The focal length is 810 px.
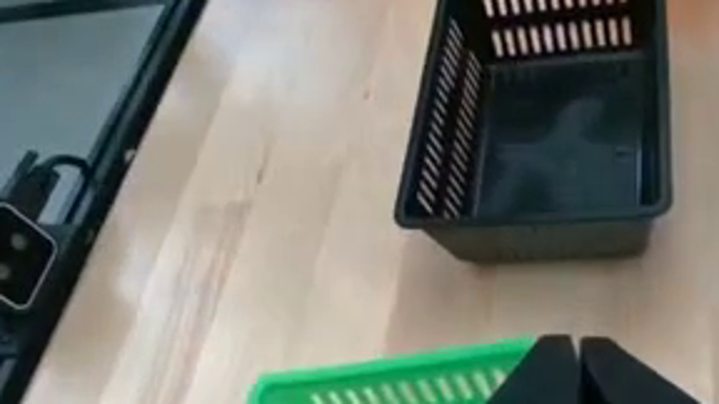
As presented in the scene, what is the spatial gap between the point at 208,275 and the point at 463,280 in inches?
5.29

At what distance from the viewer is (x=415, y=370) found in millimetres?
288

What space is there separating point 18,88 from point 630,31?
1.875m

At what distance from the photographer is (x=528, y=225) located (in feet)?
1.021

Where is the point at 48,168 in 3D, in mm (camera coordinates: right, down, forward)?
(-163, -17, 470)

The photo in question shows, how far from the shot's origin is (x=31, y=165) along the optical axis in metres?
0.457

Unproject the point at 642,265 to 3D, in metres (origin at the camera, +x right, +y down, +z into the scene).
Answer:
(0.122, 0.027, 0.333)

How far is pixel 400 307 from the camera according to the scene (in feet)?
1.205

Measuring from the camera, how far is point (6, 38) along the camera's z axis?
2179mm

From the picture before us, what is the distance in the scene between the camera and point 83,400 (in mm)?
406

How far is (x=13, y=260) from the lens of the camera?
43.2 cm

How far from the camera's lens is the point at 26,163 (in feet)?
1.498

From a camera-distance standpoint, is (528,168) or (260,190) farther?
(260,190)

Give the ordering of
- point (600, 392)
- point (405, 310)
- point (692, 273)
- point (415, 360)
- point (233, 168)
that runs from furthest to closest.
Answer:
point (233, 168) → point (405, 310) → point (692, 273) → point (415, 360) → point (600, 392)

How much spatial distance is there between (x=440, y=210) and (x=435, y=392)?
3.53 inches

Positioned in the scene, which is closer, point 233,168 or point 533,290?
point 533,290

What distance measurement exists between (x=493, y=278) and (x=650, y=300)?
0.071 m

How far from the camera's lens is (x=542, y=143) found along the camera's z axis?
15.34 inches

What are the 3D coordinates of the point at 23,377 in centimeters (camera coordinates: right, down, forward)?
(-16.3, 8.8, 43.0)

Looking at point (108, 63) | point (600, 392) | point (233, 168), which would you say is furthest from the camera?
point (108, 63)

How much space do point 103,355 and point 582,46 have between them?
0.931 ft

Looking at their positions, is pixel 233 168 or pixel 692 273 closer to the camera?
pixel 692 273

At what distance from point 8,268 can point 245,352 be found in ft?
0.429
